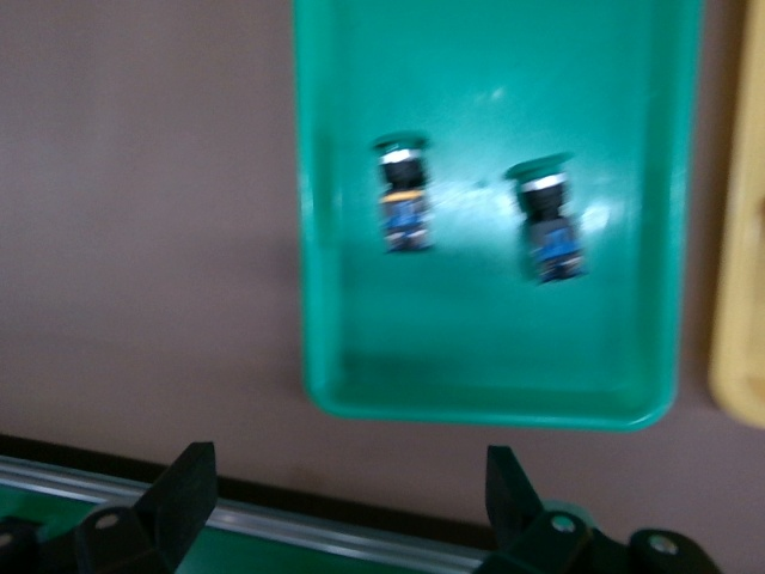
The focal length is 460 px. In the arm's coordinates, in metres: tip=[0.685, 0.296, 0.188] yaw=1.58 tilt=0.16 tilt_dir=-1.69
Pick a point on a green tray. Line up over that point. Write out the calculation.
Green tray: at (442, 334)
Going straight down, the gripper lands at: (409, 344)
Error right in the picture ≈ 0.025 m
Error up in the picture ≈ 0.008 m
Picture right, in the arm's axes = (cos(yaw), sin(yaw)) = (cos(1.58), sin(1.58)) = (-0.009, 1.000)
Picture up, in the arm's axes = (-sin(yaw), cos(yaw)) = (-1.000, -0.009)
Move = error right × picture right + error up × picture up = 0.025 × (-0.009, 1.000) + 0.008 × (-1.000, -0.009) = (-0.008, 0.025) m
Target = tip + move = (0.685, 0.296) + (-0.008, 0.025) = (0.677, 0.321) m
Distance to move = √((-0.008)² + 0.025²) = 0.026 m
Lined up already (within 0.02 m)? 0.026 ≥ 0.02, so no
